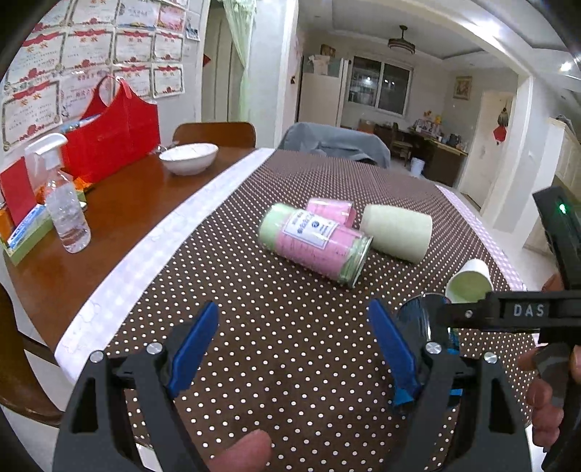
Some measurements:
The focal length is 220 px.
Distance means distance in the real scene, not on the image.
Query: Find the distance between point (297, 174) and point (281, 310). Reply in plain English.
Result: The direct distance between point (297, 174) and point (281, 310) works out to 41.3 centimeters.
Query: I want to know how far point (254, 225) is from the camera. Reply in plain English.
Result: The depth of point (254, 225) is 36.3 centimeters.
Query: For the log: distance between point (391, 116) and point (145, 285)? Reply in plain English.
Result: Point (145, 285) lies at a distance from point (391, 116) of about 530.1 centimeters.
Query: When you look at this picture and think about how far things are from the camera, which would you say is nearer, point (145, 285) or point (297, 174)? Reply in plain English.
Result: Of the two, point (145, 285) and point (297, 174), the one nearest the camera is point (145, 285).
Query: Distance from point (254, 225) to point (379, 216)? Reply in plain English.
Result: Measured point to point, point (379, 216) and point (254, 225) are 19.7 centimeters apart.
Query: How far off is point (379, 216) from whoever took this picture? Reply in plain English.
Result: Point (379, 216) has a depth from the camera of 30.3 centimeters.
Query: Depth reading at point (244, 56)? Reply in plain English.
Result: From where the picture was taken, point (244, 56) is about 155.5 centimeters away.
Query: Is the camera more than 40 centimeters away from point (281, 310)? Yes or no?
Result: No
